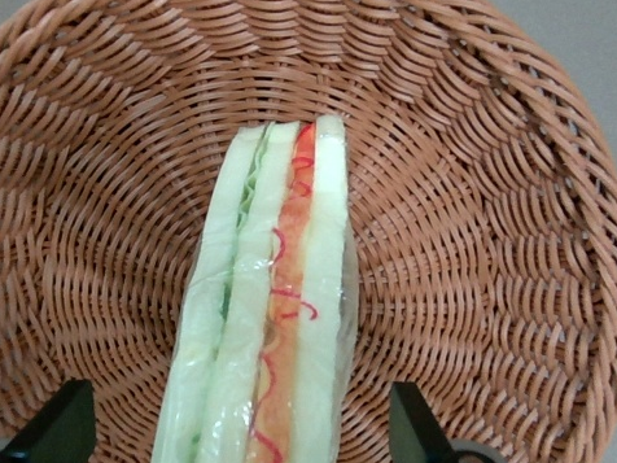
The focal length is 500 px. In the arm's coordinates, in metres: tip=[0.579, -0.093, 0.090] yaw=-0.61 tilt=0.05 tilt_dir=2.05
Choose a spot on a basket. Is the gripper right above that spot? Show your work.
Basket: pixel (35, 169)
Going straight down, the gripper lands at: (246, 388)
Error right in the picture: about -0.100 m
Error up in the picture: about 0.070 m
Picture right, in the arm's axes = (cos(yaw), sin(yaw)) = (cos(-0.61), sin(-0.61)) = (0.820, -0.573)
Picture up, in the arm's axes = (-sin(yaw), cos(yaw)) = (0.573, 0.820)
Move = error right * picture right + error up * picture up = -0.100 * (0.820, -0.573) + 0.070 * (0.573, 0.820) = (-0.042, 0.115) m
New position = tip + move = (0.579, -0.093) + (-0.042, 0.115) = (0.537, 0.022) m
Length of the move = sqrt((-0.042)^2 + 0.115^2) = 0.122 m
Lined up (within 0.02 m)? 0.122 >= 0.02, so no
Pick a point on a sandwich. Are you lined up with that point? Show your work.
Sandwich: pixel (268, 339)
Going straight down, the gripper lands at: (246, 388)
Error right in the picture: about 0.009 m
Error up in the picture: about 0.022 m
Picture right, in the arm's axes = (cos(yaw), sin(yaw)) = (cos(-0.61), sin(-0.61)) = (0.820, -0.573)
Picture up, in the arm's axes = (-sin(yaw), cos(yaw)) = (0.573, 0.820)
Move = error right * picture right + error up * picture up = 0.009 * (0.820, -0.573) + 0.022 * (0.573, 0.820) = (0.020, 0.013) m
New position = tip + move = (0.579, -0.093) + (0.020, 0.013) = (0.599, -0.080) m
Length of the move = sqrt(0.020^2 + 0.013^2) = 0.024 m
Lined up (within 0.02 m)? 0.024 >= 0.02, so no
